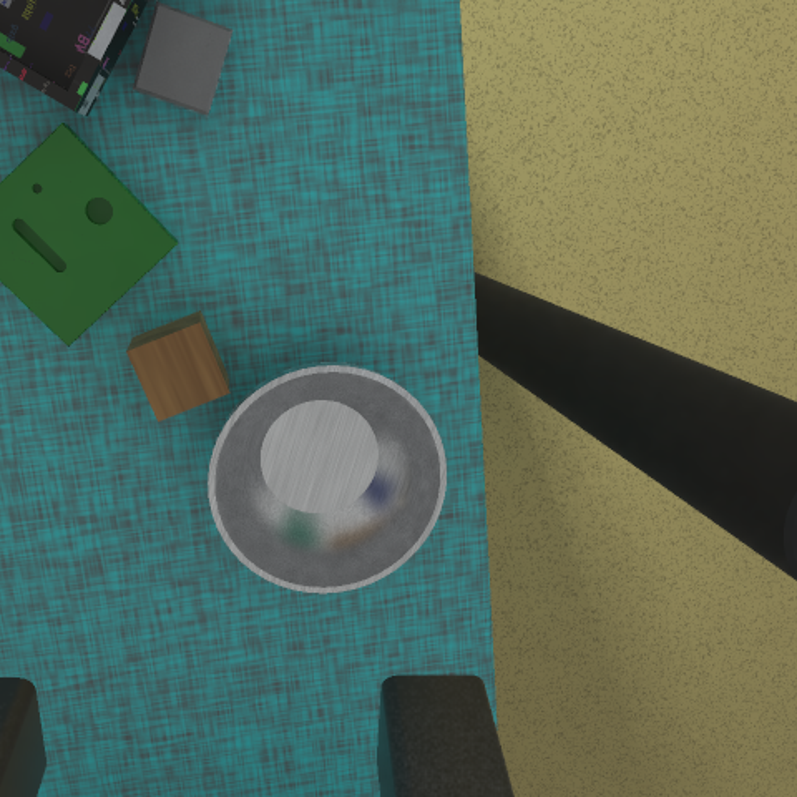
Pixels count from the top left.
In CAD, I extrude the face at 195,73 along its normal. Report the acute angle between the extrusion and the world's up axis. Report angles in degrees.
0
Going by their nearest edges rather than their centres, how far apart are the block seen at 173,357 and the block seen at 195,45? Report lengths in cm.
9
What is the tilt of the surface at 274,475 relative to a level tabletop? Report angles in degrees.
0
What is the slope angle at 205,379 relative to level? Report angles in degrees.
0
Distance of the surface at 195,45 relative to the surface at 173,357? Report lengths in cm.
13
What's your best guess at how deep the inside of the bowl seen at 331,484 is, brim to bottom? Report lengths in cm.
4
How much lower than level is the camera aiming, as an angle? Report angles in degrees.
72
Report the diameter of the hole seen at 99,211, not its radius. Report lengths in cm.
1
